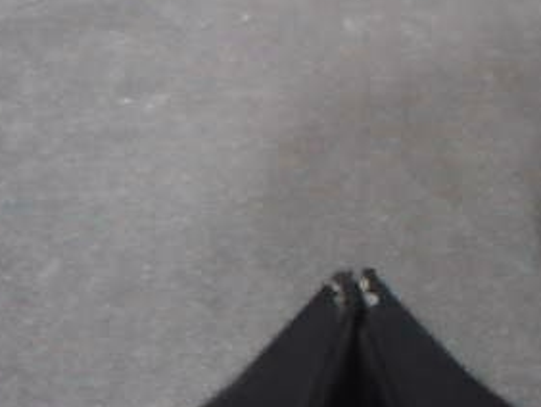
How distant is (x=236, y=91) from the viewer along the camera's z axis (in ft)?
1.34

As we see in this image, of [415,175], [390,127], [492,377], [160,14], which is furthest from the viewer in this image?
[160,14]

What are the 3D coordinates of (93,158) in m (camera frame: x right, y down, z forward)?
(-0.074, -0.019, 0.376)

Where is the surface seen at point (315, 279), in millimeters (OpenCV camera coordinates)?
(16, 26, 306)

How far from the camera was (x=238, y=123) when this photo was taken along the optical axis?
0.39m

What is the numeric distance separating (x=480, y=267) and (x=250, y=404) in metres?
0.22

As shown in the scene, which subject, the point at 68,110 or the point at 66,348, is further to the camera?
the point at 68,110

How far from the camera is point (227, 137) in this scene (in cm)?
38.0

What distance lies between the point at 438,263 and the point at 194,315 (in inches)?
3.38

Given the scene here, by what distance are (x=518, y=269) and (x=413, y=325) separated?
7.98 inches

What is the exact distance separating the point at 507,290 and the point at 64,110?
0.728 feet

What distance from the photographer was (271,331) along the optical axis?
0.951ft

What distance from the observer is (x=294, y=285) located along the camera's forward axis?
0.30 m

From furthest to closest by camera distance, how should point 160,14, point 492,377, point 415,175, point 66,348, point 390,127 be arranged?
1. point 160,14
2. point 390,127
3. point 415,175
4. point 66,348
5. point 492,377

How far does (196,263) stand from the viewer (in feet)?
1.04

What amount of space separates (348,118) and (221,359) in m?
0.14

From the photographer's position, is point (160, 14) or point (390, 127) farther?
point (160, 14)

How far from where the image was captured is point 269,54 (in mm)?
436

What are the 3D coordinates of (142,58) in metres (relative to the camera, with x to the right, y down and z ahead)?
(-0.064, -0.073, 0.442)

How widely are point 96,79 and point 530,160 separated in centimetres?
21.1

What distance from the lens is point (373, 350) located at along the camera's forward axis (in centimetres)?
10.4

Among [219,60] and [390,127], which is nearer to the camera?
[390,127]

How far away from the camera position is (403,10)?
0.46 metres
